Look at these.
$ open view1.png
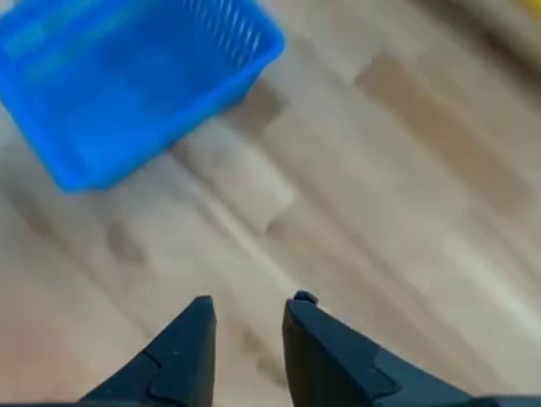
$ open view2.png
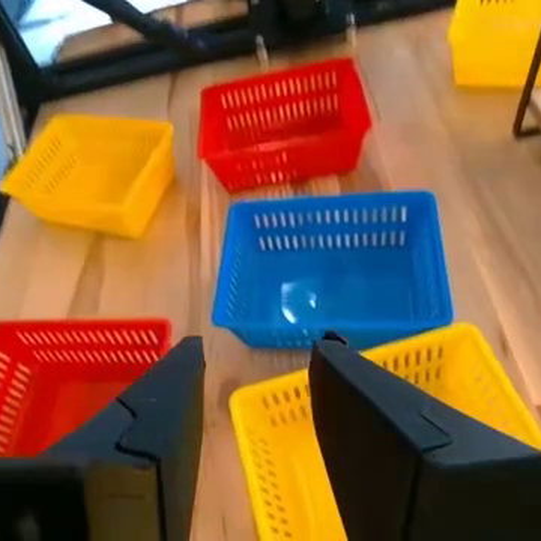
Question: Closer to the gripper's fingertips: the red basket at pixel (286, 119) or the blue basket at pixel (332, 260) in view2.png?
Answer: the blue basket

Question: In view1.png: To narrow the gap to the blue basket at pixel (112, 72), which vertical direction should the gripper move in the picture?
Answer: up

